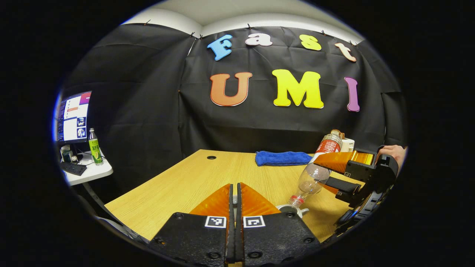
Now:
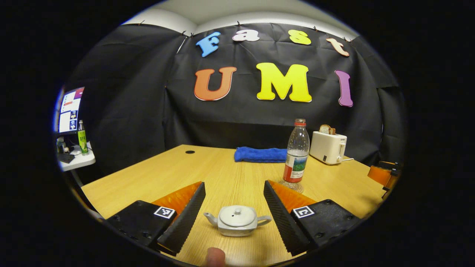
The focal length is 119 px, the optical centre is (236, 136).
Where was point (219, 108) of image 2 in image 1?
[237, 113]
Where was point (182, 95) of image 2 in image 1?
[198, 99]
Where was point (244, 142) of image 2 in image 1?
[261, 147]
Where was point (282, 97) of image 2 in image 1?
[297, 103]
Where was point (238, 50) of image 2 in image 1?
[252, 55]
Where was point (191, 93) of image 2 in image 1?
[207, 98]
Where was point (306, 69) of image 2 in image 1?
[319, 76]
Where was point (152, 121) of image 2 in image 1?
[168, 126]
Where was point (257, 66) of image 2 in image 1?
[273, 72]
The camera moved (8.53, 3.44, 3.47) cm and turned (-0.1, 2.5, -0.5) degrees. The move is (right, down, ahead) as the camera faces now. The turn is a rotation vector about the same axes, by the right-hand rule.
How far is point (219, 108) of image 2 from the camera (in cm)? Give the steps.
Match in image 1: (237, 113)
Lens distortion: too large to triangulate
Depth by eye ~ 75.8 cm
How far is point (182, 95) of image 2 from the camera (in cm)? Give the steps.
Match in image 1: (198, 99)
Lens distortion: too large to triangulate
Depth by eye ~ 80.2 cm
